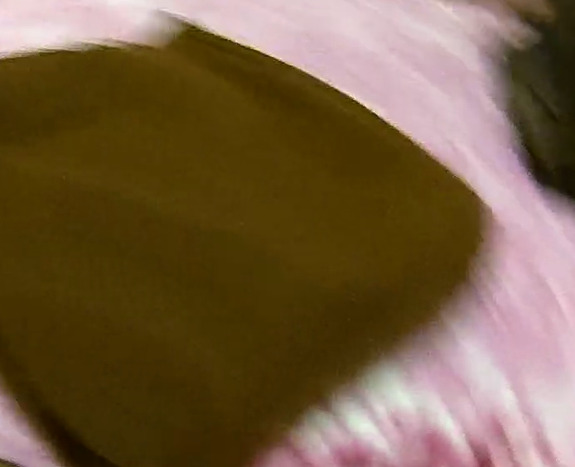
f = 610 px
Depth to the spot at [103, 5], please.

0.513 m

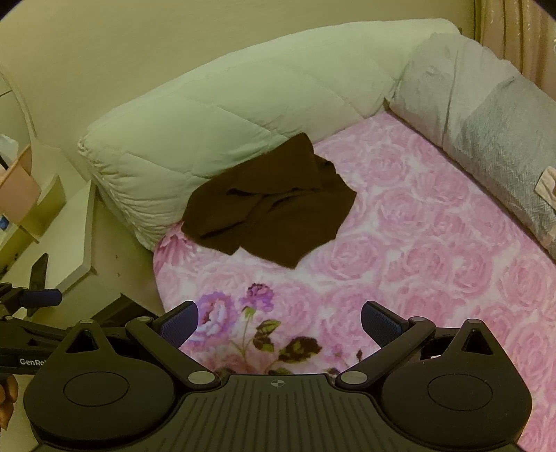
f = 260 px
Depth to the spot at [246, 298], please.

0.444 m

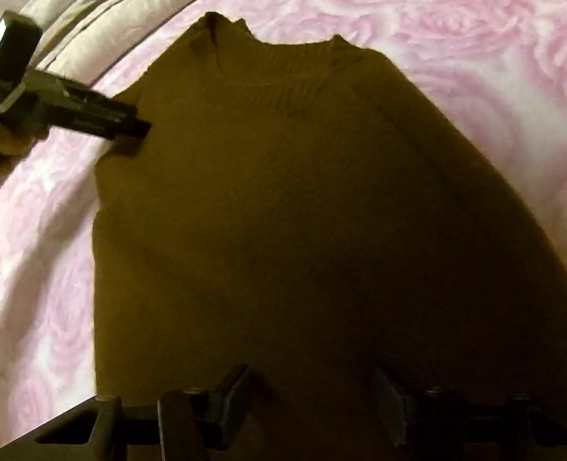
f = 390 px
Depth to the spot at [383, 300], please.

0.144 m

